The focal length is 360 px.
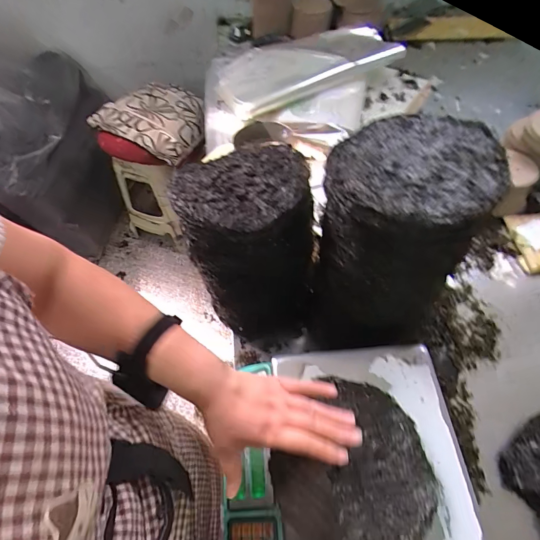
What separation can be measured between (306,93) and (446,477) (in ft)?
3.276

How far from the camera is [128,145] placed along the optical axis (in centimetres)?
121.8

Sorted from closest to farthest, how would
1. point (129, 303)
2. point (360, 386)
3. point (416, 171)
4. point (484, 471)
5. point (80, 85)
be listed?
point (129, 303) < point (416, 171) < point (360, 386) < point (484, 471) < point (80, 85)

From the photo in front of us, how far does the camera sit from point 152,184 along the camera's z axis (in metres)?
1.320

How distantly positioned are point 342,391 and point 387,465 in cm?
9.6

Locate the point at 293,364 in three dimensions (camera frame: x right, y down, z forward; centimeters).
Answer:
(3.4, 13.8, 52.2)

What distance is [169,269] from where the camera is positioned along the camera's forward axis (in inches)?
61.23

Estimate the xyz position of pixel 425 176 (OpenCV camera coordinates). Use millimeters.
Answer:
(186, -111, 431)

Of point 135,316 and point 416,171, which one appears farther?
point 416,171

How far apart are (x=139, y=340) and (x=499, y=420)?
2.107ft

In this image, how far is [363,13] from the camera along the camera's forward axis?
1.190 m

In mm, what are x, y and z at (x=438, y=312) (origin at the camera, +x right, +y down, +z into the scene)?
(355, 90, 760)

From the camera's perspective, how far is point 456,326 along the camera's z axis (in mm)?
747

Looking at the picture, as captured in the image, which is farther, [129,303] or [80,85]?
[80,85]

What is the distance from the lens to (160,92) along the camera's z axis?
4.251ft

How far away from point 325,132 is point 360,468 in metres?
0.834

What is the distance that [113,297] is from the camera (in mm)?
384

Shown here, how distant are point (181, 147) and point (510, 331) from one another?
1.095 meters

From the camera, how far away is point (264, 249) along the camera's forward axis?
49.6 cm

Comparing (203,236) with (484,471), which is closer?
(203,236)

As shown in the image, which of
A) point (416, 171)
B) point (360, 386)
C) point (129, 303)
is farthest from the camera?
point (360, 386)

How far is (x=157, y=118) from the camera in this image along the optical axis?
1.258 meters

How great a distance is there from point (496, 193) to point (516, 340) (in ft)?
1.547
